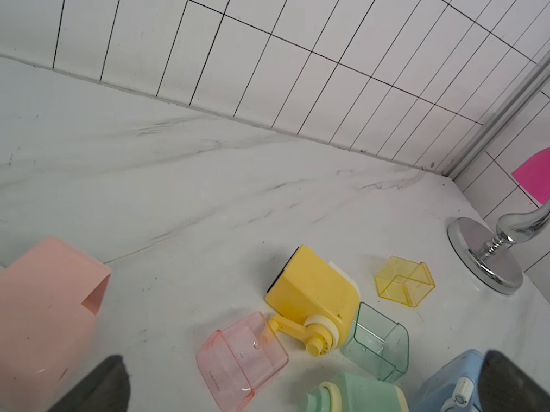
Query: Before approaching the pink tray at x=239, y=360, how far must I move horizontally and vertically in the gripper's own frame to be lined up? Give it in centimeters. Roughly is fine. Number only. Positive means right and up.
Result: -4, -17
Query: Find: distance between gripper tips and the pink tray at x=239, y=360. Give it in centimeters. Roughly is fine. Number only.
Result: 21
